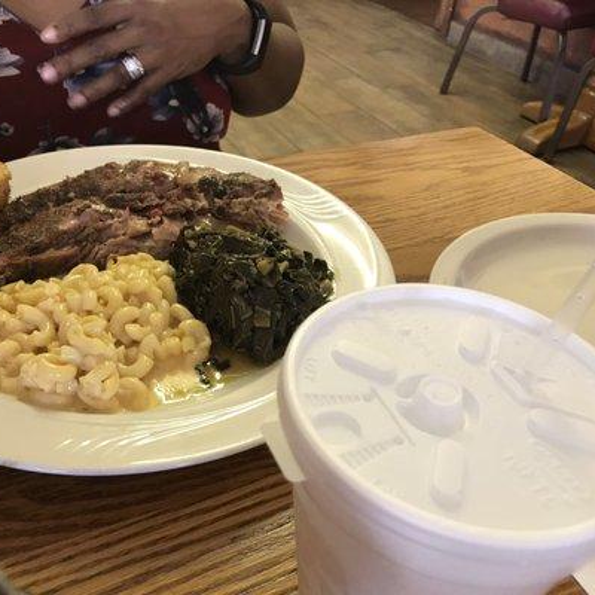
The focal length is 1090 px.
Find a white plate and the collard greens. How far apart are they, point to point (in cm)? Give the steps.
White plate: at (73, 432), depth ≈ 52.4 cm
Collard greens: at (249, 286), depth ≈ 61.4 cm
Offset in the image plane ≈ 11.2 cm
Depth offset = 61.4 − 52.4 = 9.0 cm
Straight-line distance = √(offset in the image plane² + depth offset²) = √(11.2² + 9.0²) = 14.4 cm
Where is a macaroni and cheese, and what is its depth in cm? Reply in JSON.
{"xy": [89, 336], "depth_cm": 57.6}
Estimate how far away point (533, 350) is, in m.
0.41
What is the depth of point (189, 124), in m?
0.83
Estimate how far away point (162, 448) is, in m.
0.52
